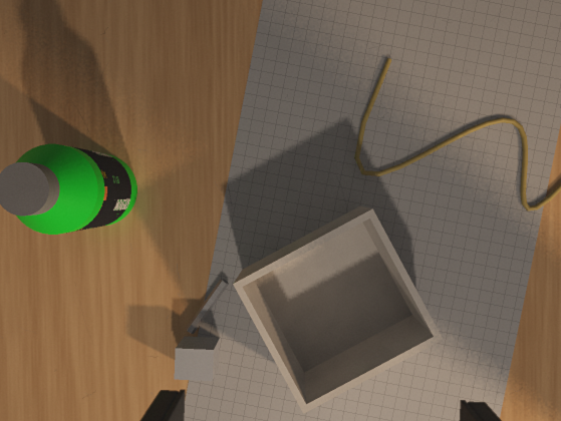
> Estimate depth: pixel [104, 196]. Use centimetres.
33.4 centimetres
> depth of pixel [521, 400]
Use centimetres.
40.1 centimetres
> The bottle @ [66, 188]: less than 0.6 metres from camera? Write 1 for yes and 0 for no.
1
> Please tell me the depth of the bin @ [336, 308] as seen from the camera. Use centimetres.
39.8 centimetres
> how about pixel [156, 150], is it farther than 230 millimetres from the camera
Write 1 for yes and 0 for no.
1
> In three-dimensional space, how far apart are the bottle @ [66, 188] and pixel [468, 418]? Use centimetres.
25.4 centimetres
